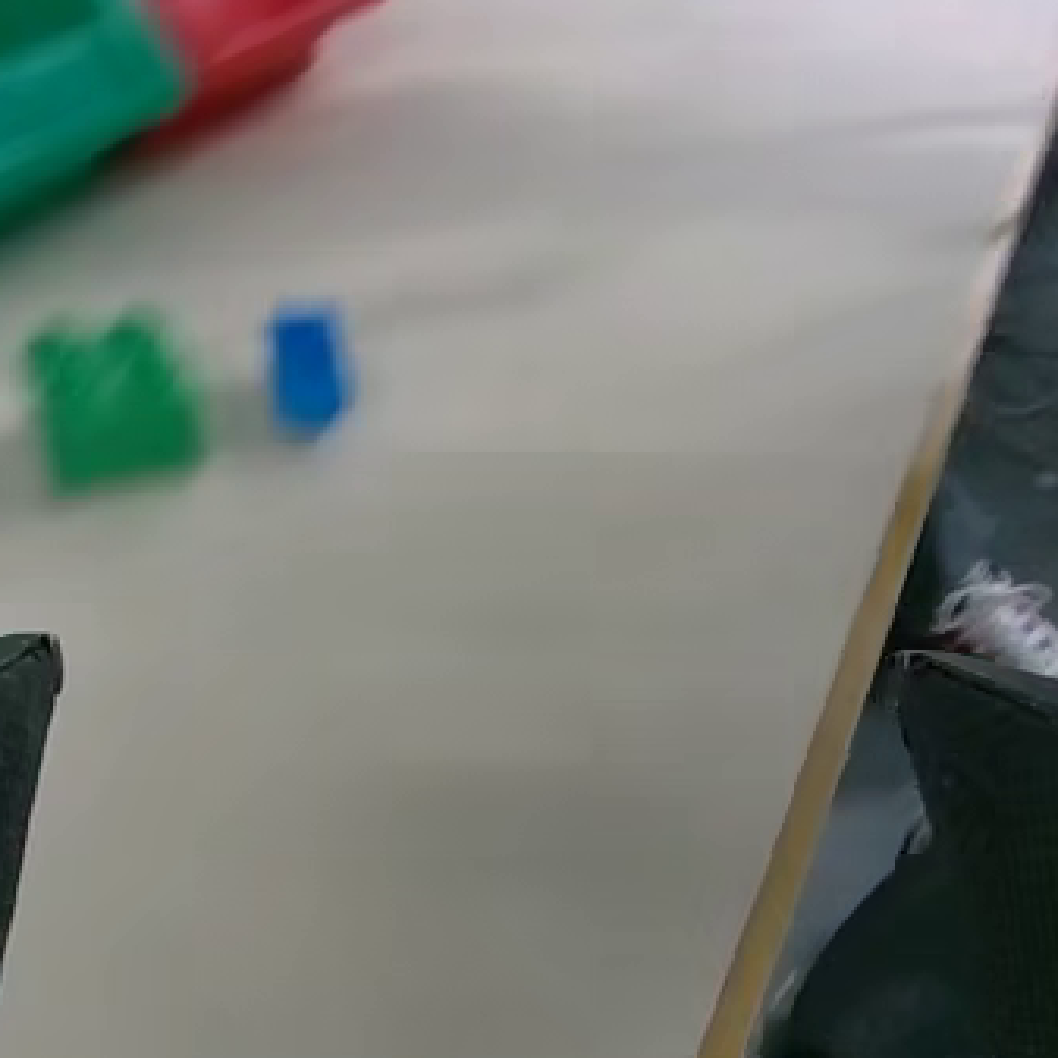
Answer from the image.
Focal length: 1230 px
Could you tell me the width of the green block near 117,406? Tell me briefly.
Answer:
Around 2.8 cm across.
